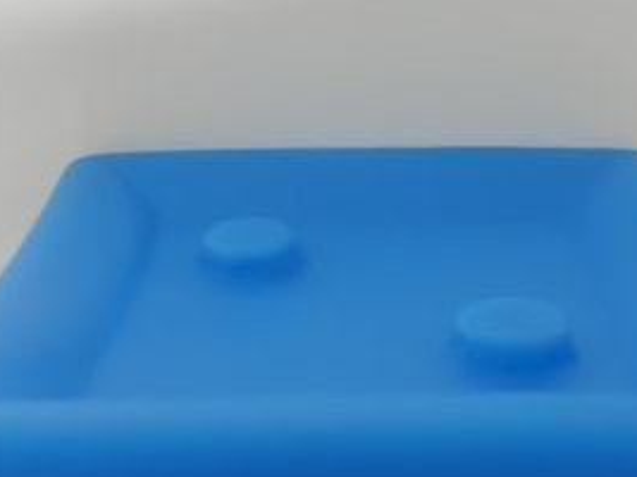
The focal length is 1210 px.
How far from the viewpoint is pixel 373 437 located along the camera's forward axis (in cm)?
6.7

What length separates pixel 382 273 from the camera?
0.087 meters

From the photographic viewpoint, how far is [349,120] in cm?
11.0

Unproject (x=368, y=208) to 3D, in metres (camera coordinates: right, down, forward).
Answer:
(0.004, -0.002, 0.098)

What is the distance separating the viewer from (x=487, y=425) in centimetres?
6.7

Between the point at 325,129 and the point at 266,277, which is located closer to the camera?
the point at 266,277

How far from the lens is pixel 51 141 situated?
4.43 inches

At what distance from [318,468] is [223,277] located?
0.023 meters

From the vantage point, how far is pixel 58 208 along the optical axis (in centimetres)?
9.9

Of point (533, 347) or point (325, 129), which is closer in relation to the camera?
point (533, 347)

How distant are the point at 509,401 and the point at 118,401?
2.2 cm

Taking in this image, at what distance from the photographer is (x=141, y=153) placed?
111 millimetres

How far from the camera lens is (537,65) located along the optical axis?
0.351 ft

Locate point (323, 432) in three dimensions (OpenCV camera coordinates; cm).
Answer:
(0.0, 1.1, 6.7)

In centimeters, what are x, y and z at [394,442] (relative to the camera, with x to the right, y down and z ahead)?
(0.4, 1.1, 6.7)

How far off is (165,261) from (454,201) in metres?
0.025

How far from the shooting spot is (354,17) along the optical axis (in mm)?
107

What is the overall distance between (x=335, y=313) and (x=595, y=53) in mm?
41

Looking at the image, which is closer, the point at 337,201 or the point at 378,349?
the point at 378,349

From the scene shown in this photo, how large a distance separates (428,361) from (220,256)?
20mm
